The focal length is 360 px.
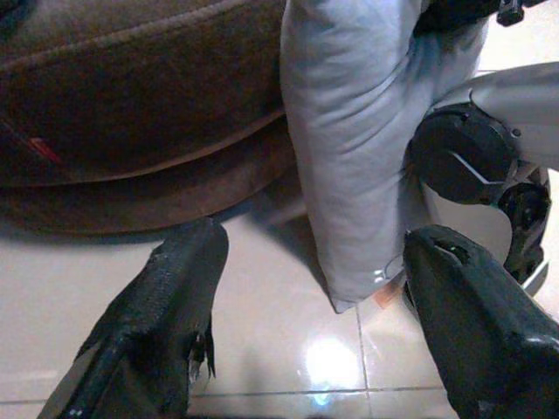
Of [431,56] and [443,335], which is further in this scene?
[431,56]

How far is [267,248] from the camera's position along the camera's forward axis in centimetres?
57.5

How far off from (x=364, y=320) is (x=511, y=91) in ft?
1.228

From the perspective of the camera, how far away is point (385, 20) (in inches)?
9.66

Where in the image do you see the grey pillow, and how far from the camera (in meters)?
[349,131], 0.294 meters

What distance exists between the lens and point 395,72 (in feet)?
0.877

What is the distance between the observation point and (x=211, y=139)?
37.6 centimetres

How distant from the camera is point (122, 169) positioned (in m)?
0.371

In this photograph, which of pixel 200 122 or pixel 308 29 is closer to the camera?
pixel 308 29

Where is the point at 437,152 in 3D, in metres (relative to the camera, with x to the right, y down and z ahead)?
(0.128, -0.049, 0.296)

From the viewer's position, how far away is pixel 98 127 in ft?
1.006

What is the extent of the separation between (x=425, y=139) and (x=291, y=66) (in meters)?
0.127

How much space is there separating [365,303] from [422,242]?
1.569 feet

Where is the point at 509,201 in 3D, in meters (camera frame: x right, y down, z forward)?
(0.188, -0.009, 0.297)

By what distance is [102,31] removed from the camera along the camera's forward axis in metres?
0.249

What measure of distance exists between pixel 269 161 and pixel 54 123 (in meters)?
0.260

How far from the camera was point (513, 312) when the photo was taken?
0.063 meters

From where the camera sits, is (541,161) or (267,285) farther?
(267,285)
